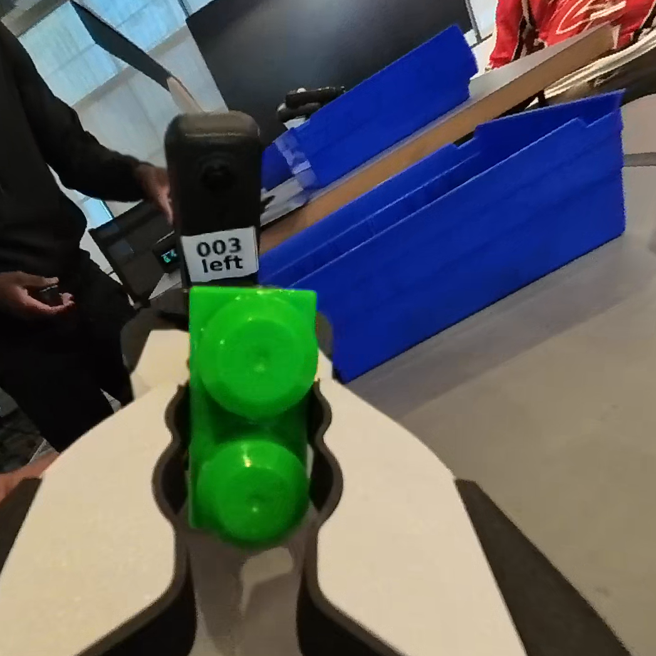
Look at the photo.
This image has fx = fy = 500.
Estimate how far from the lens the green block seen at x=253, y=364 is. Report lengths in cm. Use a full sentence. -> Along the camera's viewing axis, the green block seen at x=253, y=364 is 10.6 cm out.
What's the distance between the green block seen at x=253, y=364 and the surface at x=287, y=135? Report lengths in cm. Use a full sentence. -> In the real scene, the green block seen at x=253, y=364 and the surface at x=287, y=135 are separated by 87.1 cm, point to point.
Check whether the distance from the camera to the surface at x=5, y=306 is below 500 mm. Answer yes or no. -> No.
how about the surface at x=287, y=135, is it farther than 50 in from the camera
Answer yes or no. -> No.
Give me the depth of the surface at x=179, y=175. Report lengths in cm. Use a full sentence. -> In this image, the depth of the surface at x=179, y=175 is roughly 24.8 cm.
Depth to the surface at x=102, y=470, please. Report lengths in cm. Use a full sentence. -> The surface at x=102, y=470 has a depth from the camera of 8.5 cm.
